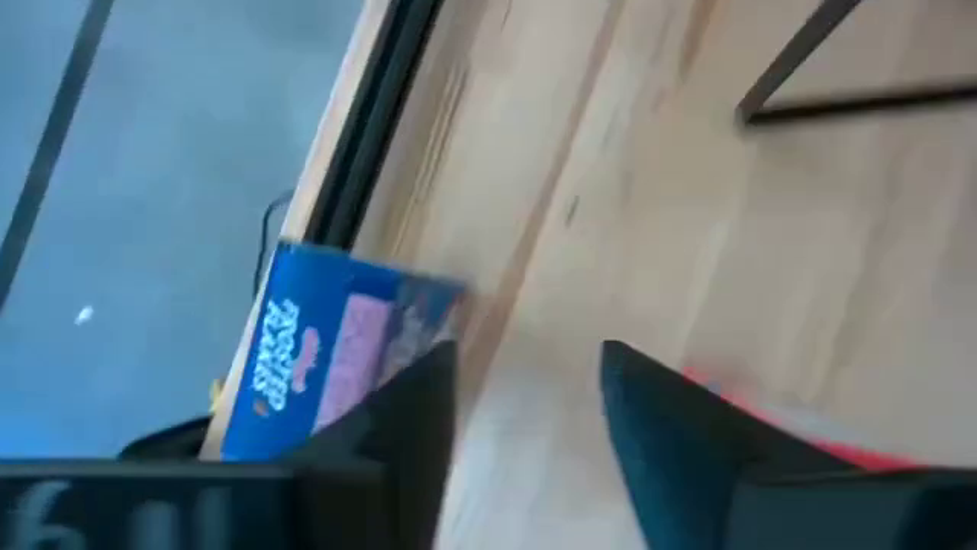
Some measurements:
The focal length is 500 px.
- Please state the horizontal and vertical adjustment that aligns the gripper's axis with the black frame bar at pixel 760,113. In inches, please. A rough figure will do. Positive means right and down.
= (5, -2)
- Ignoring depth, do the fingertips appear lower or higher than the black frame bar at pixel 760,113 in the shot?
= lower
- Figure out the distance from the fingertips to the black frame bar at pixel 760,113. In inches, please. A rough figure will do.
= 8
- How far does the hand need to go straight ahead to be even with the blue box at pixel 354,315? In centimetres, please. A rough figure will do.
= 3
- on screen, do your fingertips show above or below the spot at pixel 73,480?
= above
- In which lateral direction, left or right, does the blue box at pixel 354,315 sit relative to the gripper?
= left
